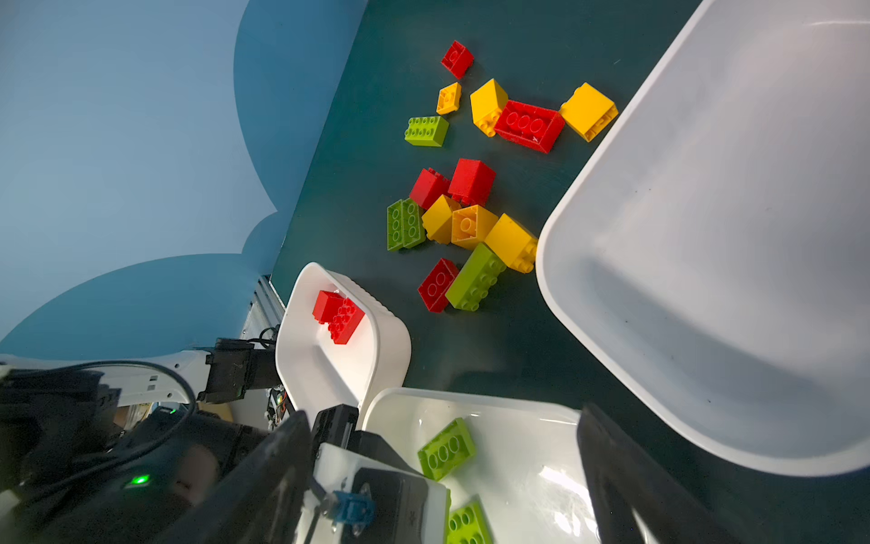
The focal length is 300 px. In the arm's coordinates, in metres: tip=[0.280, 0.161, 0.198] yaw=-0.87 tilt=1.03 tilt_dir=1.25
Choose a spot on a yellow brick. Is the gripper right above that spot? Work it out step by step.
Yellow brick: at (490, 97)
Where the gripper would land: (599, 390)
Gap right in the picture ≈ -0.051 m
Gap up in the picture ≈ 0.272 m
Picture right, in the arm's axes = (cos(yaw), sin(yaw)) = (cos(-0.87), sin(-0.87)) = (0.645, -0.764)
Picture up, in the arm's axes = (-sin(yaw), cos(yaw)) = (0.764, 0.645)
Move = gap right * picture right + gap up * picture up = -0.051 * (0.645, -0.764) + 0.272 * (0.764, 0.645) = (0.175, 0.214) m
New position = tip + move = (0.280, 0.161) + (0.175, 0.214) = (0.455, 0.375) m
Distance to move = sqrt(0.175^2 + 0.214^2) = 0.276 m
Lined up (within 0.02 m)? 0.276 >= 0.02, so no
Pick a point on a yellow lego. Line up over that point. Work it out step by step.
Yellow lego: at (587, 112)
Where the gripper would land: (599, 390)
Gap right in the picture ≈ 0.032 m (as if seen from straight overhead; perspective puts the point's pixel left of the landing spot)
Gap up in the picture ≈ 0.211 m
Picture right, in the arm's axes = (cos(yaw), sin(yaw)) = (cos(-0.87), sin(-0.87)) = (0.645, -0.764)
Picture up, in the arm's axes = (-sin(yaw), cos(yaw)) = (0.764, 0.645)
Move = gap right * picture right + gap up * picture up = 0.032 * (0.645, -0.764) + 0.211 * (0.764, 0.645) = (0.182, 0.112) m
New position = tip + move = (0.280, 0.161) + (0.182, 0.112) = (0.462, 0.273) m
Distance to move = sqrt(0.182^2 + 0.112^2) = 0.214 m
Already lined up (within 0.02 m)? 0.214 >= 0.02, so no
